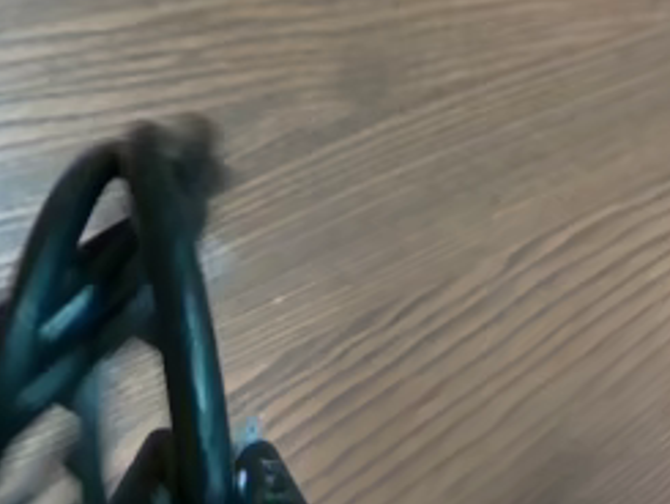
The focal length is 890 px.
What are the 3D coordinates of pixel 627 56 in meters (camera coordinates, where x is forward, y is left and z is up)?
(0.567, -0.180, 0.122)

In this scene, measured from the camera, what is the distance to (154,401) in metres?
0.348

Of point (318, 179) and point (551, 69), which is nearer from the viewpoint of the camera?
point (318, 179)

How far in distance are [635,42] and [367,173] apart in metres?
0.244

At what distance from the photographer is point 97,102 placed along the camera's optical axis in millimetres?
361

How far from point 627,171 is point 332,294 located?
22.7 centimetres

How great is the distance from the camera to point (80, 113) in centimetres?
35.5

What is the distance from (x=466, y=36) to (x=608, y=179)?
118 mm

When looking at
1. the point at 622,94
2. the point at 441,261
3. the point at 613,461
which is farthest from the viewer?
the point at 622,94

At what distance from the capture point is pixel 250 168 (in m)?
0.397

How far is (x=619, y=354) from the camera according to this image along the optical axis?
500mm

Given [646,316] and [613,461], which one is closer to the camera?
[613,461]

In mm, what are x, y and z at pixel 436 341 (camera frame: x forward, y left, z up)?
(433, -46, -41)

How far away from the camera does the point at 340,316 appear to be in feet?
1.331

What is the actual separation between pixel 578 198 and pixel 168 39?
25.0 centimetres

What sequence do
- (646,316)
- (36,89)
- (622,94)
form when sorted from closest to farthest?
(36,89) → (646,316) → (622,94)

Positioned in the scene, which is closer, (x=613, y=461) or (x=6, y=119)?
(x=6, y=119)

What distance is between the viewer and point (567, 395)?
0.472 meters

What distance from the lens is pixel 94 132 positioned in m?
0.357

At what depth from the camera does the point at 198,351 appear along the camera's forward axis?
8.9cm

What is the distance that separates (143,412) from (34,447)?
4.4 cm

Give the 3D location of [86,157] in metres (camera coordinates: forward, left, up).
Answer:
(0.350, 0.101, 0.038)

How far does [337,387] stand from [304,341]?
2.5cm
